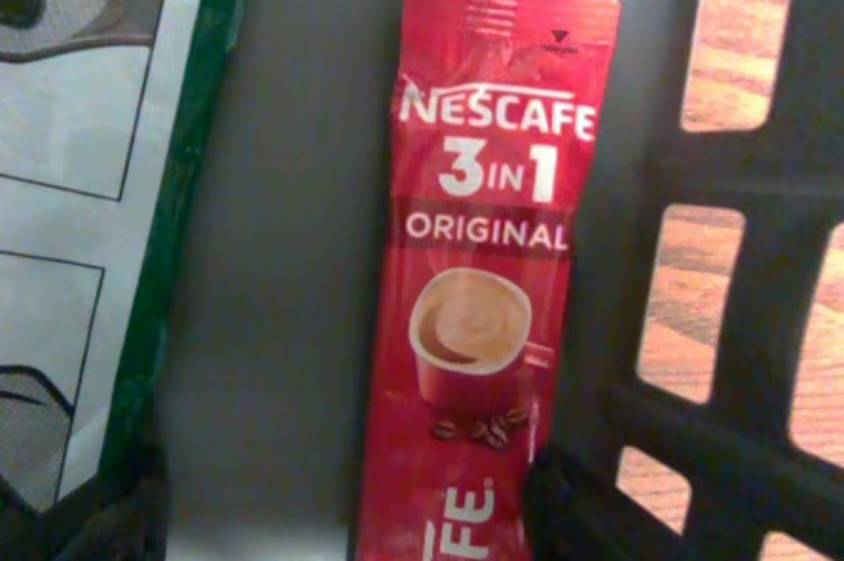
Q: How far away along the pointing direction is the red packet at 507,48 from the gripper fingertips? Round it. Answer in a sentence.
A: Counting only the direction the gripper points, the red packet at 507,48 is ahead of the jaw tips by 1 cm.
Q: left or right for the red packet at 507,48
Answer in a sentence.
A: In the photo, the red packet at 507,48 is found to the right of the gripper.
